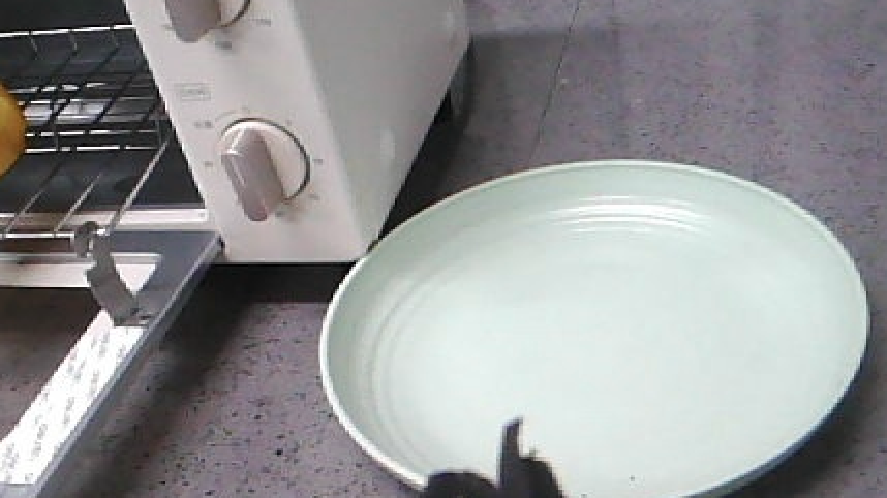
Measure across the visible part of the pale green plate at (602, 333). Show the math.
True span ~ 19.1 cm
Edge pixels: (346, 278), (845, 393)
Span in pixels = sqrt((845 - 346)**2 + (393 - 278)**2) = 512 px
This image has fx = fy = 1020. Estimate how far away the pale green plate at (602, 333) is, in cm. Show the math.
Distance from the camera = focal length * true span / span in pixels = 1020 * 19.1 / 512 = 38.1 cm
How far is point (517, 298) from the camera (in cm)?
41.6
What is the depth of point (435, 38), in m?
0.500
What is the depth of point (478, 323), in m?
0.408
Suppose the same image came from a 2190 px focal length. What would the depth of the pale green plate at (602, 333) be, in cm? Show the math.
Distance from the camera = focal length * true span / span in pixels = 2190 * 19.1 / 512 = 81.7 cm
